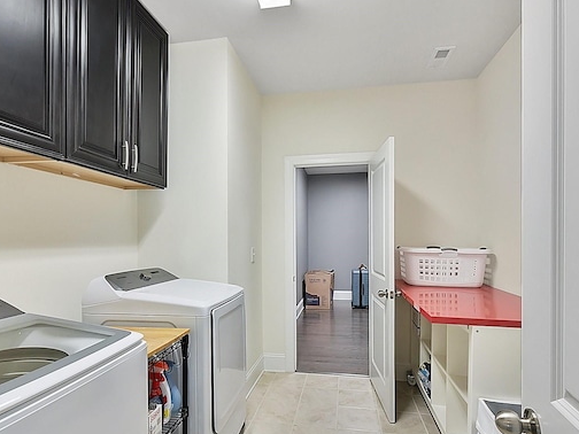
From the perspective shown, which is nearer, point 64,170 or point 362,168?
point 64,170

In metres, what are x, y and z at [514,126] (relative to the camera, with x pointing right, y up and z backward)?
(1.48, 0.59, -2.43)

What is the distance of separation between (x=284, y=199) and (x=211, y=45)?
1.39 m

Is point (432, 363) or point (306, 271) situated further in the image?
point (306, 271)

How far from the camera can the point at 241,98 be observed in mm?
2786

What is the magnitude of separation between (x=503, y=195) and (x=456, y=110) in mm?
959

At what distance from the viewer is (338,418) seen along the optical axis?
7.90 feet

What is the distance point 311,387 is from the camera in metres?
2.90

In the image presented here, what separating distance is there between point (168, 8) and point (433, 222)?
2526mm

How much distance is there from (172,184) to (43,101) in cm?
117

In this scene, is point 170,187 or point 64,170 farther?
point 170,187

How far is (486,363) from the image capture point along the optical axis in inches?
65.4

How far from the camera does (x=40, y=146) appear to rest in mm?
1312

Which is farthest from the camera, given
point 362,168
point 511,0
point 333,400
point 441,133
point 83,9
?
point 362,168

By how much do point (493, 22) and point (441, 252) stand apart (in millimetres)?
1514

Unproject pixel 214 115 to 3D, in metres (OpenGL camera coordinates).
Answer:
(-0.51, 0.68, -2.46)

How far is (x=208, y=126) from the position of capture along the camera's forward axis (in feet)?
8.09

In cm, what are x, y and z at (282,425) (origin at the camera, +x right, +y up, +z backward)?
(-5, -139, -231)

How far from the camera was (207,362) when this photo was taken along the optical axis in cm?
165

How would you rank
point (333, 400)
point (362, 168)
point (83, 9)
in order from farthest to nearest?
1. point (362, 168)
2. point (333, 400)
3. point (83, 9)

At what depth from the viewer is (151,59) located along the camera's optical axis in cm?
211

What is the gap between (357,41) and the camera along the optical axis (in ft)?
8.30

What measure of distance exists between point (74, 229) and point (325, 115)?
2.30 m
